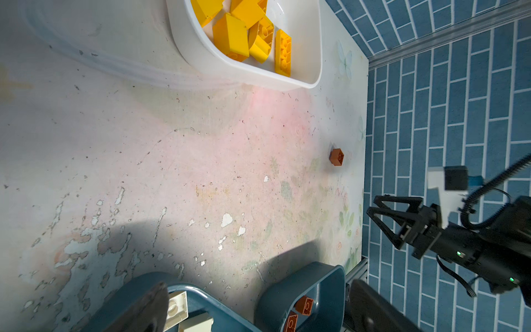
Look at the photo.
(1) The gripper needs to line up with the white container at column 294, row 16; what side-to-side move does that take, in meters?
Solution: About 0.068 meters to the right, I think.
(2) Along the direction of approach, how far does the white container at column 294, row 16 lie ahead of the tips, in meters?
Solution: Around 0.356 meters forward.
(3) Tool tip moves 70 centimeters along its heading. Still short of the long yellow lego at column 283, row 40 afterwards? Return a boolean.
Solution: False
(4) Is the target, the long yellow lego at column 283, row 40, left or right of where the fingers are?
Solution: Going by the photo, right.
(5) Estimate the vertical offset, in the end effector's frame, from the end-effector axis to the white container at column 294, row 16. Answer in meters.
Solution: It's 0.184 meters up.
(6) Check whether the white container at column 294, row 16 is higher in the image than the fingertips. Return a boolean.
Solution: True.
